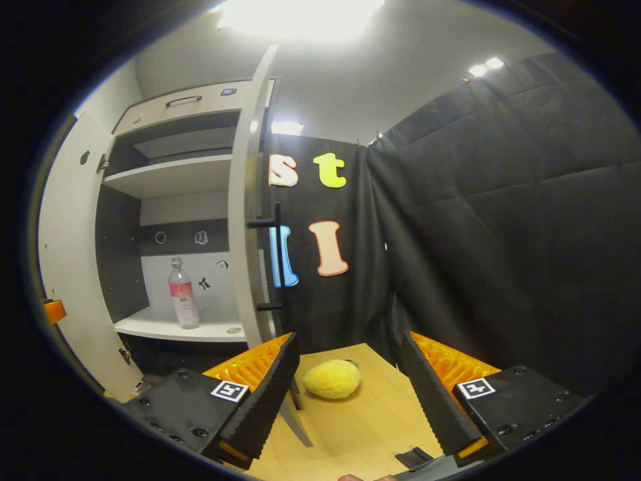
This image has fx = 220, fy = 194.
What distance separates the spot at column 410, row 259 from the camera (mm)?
958 millimeters
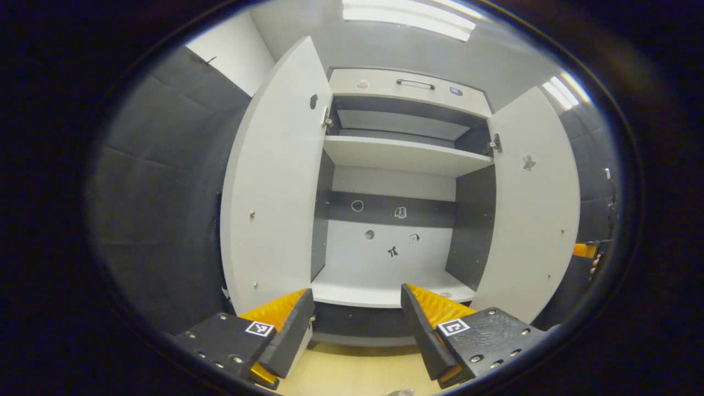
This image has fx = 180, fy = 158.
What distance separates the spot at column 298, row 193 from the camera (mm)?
319 millimeters
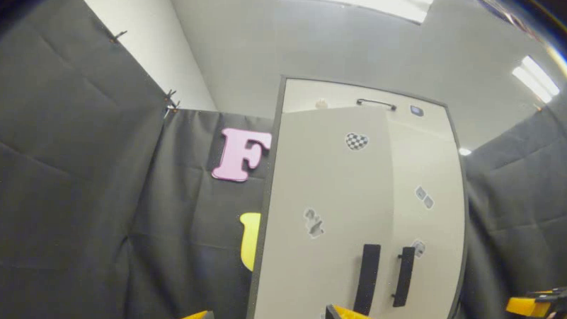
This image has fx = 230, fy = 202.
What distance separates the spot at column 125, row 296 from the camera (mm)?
708 millimeters
